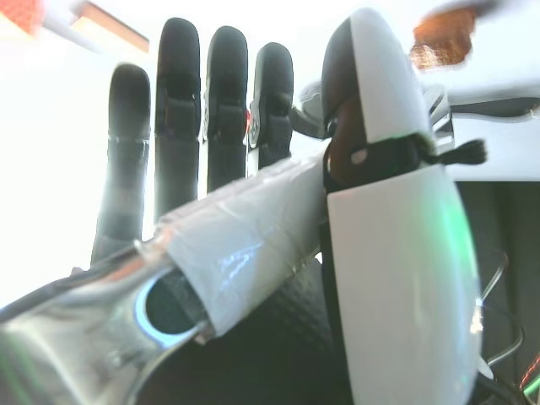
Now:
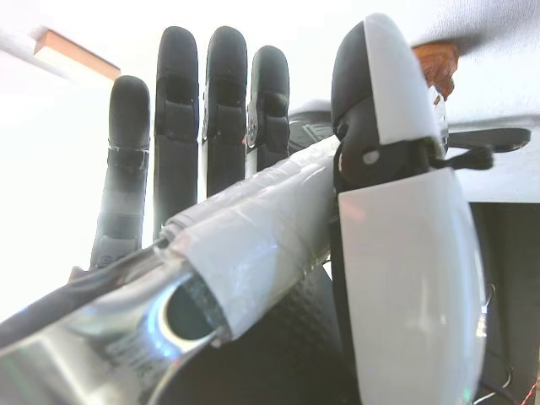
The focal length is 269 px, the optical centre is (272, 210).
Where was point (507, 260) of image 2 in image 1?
[514, 241]
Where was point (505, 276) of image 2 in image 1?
[512, 256]
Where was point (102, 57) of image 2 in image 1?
[134, 29]
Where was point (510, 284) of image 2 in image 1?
[517, 265]
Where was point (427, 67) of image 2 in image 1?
[447, 33]
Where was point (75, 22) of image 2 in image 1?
out of view
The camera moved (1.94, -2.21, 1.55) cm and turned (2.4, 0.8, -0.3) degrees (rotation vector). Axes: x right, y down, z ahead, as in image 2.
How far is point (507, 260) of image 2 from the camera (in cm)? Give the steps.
Same point in image 1: (514, 241)
Lens distortion: too large to triangulate
Estimated depth ~ 86.9 cm
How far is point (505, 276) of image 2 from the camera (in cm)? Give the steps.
Same point in image 1: (512, 256)
Lens distortion: too large to triangulate
Estimated depth ~ 86.5 cm
